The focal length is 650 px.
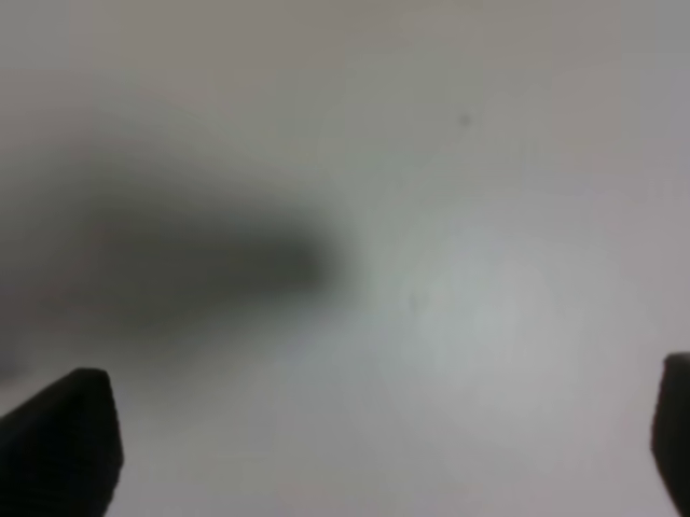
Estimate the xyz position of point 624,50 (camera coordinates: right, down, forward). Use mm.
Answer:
(87, -68, 210)

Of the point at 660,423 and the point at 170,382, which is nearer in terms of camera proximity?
the point at 660,423

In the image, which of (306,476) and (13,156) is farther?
(306,476)

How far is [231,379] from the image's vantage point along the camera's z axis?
0.17 meters

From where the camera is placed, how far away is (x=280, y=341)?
17.0 cm

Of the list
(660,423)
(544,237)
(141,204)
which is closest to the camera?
(660,423)

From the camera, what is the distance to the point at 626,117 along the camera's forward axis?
0.21 m

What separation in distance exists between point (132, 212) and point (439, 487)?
11.5cm

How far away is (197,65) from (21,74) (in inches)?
1.38

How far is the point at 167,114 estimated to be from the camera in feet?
0.47

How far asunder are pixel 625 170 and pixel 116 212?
15.8cm

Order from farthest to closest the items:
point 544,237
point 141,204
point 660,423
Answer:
point 544,237 → point 141,204 → point 660,423

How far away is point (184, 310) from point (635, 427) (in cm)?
15.9

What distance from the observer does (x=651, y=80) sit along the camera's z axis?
8.47 inches

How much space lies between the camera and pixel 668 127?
21.9cm

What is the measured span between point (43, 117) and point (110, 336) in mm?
51

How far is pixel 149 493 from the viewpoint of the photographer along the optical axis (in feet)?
0.52

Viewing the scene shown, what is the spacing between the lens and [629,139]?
0.21m

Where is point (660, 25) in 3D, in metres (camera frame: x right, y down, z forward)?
(0.101, -0.077, 0.215)

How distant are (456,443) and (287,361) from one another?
0.06 m

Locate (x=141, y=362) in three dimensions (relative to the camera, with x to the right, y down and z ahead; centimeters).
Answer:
(-5.0, 2.4, 15.6)

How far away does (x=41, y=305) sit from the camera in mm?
147

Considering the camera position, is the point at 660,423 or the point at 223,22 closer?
the point at 660,423
